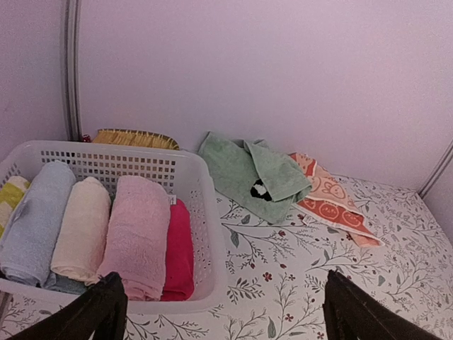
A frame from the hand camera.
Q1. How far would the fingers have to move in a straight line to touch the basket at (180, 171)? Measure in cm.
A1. That's about 32.6 cm.

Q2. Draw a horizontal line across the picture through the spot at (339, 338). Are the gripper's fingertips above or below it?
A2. In the picture, the gripper's fingertips are above the spot at (339, 338).

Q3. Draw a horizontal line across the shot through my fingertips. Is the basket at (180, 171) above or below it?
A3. In the shot, the basket at (180, 171) is above the fingertips.

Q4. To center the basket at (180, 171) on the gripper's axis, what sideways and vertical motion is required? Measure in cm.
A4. It's 7.7 cm to the left and 9.6 cm down.

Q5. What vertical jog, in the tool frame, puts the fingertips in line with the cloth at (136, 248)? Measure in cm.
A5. In the gripper's own frame, the vertical correction needed to align with the cloth at (136, 248) is 8.8 cm down.

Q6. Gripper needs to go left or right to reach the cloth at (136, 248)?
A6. Left, that's it.

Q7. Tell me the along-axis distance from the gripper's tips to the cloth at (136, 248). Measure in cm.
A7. 10.8 cm ahead.

